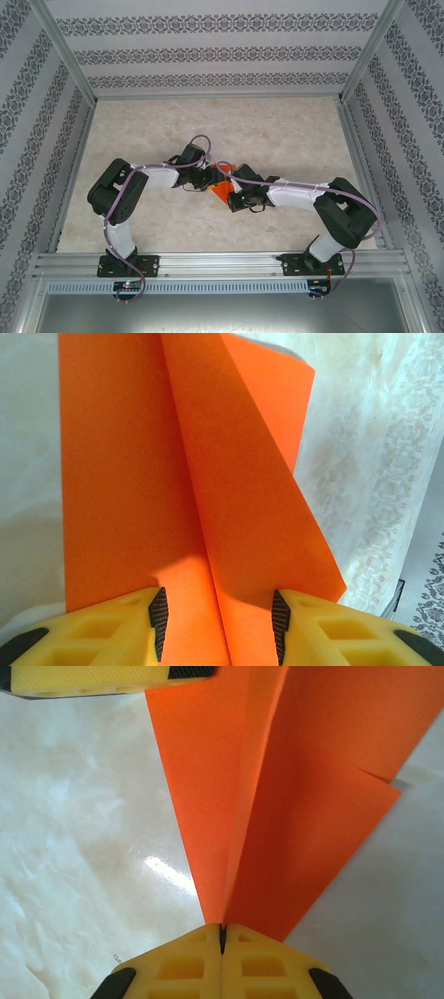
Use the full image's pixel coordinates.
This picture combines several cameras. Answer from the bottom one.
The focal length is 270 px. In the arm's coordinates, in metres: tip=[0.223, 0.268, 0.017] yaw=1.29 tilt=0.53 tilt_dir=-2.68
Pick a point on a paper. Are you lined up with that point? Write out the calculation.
Paper: pixel (312, 804)
Where the gripper would land: (232, 928)
Gap right in the picture ≈ 0.027 m
Gap up in the picture ≈ 0.045 m
Picture right, in the arm's axes = (cos(yaw), sin(yaw)) = (cos(1.29), sin(1.29)) = (0.277, 0.961)
Picture up, in the arm's axes = (-sin(yaw), cos(yaw)) = (-0.961, 0.277)
Move = gap right × picture right + gap up × picture up = 0.027 × (0.277, 0.961) + 0.045 × (-0.961, 0.277) = (-0.036, 0.038) m
New position = tip + move = (0.223, 0.268) + (-0.036, 0.038) = (0.187, 0.306) m
Length of the move = √((-0.036)² + 0.038²) = 0.052 m
Lined up (within 0.02 m)? 0.052 ≥ 0.02, so no
